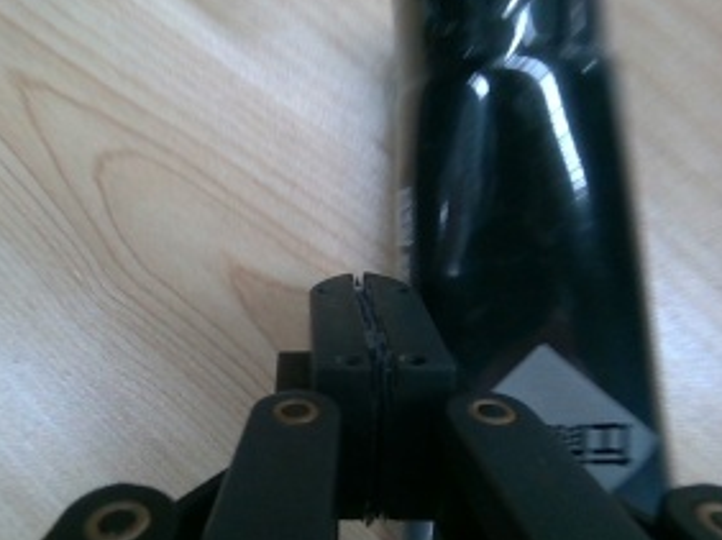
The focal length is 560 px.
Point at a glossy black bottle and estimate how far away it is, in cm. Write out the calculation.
Pixel: (518, 216)
Endpoints: (403, 221), (624, 193)
Apparent size = √((624 − 403)² + (221 − 193)²) = 223 px
Physical size ≈ 3.9 cm
Depth = focal length × physical size / apparent size = 560 × 3.9 / 223 = 9.8 cm
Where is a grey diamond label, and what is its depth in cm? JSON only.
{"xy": [608, 438], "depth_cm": 9.0}
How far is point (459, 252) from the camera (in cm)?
9.9
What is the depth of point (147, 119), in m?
0.13
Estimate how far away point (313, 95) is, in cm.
13.0
